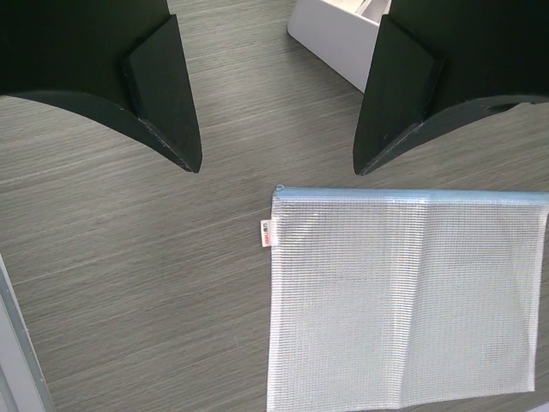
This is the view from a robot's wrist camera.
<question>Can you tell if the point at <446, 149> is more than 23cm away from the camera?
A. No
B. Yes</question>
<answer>B.</answer>
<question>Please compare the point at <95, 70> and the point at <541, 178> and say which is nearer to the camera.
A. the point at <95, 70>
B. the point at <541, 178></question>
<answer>A.</answer>
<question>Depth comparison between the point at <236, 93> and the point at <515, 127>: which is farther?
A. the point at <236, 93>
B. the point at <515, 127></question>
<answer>B.</answer>
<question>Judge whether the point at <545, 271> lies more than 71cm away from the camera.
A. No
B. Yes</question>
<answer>A.</answer>
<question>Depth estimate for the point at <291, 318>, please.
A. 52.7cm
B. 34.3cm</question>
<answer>B.</answer>
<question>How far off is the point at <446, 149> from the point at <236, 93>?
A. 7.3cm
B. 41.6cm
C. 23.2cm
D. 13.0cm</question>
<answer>C.</answer>
